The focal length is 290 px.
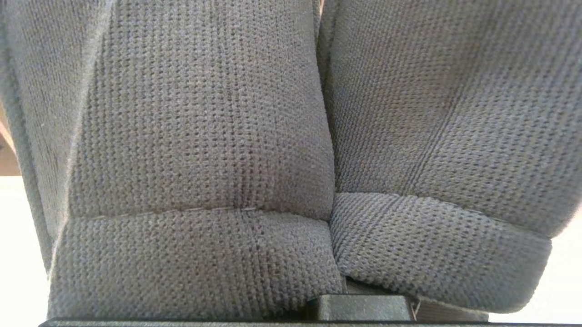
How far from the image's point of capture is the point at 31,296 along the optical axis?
2.285 feet

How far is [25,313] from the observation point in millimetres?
669
